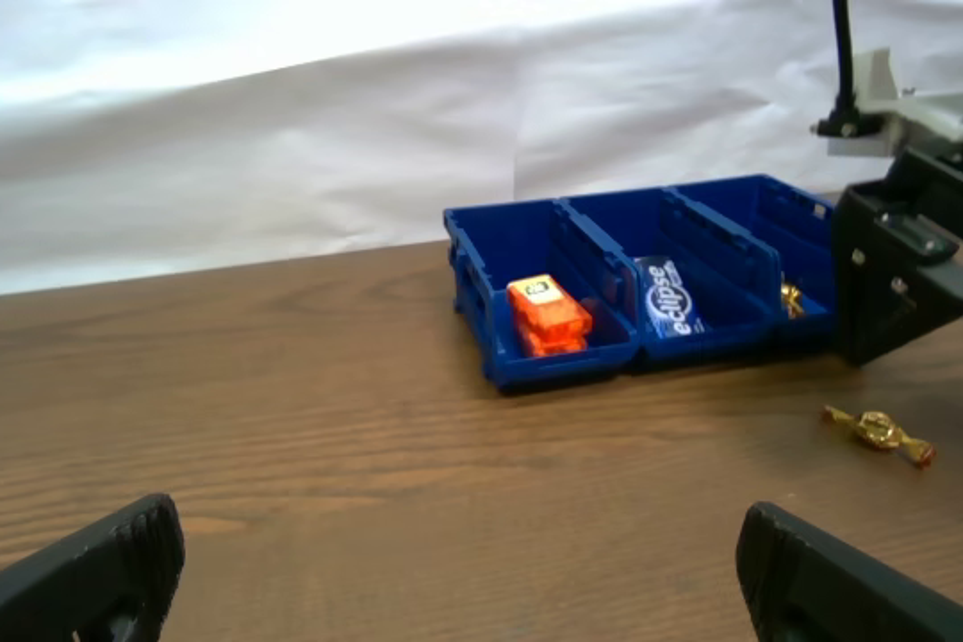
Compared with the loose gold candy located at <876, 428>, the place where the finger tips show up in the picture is lower.
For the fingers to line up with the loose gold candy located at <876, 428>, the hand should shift 23.7 centimeters right.
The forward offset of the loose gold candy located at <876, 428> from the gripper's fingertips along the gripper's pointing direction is 21.6 centimeters.
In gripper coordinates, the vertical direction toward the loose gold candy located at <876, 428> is down.
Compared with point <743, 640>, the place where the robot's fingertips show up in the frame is higher.
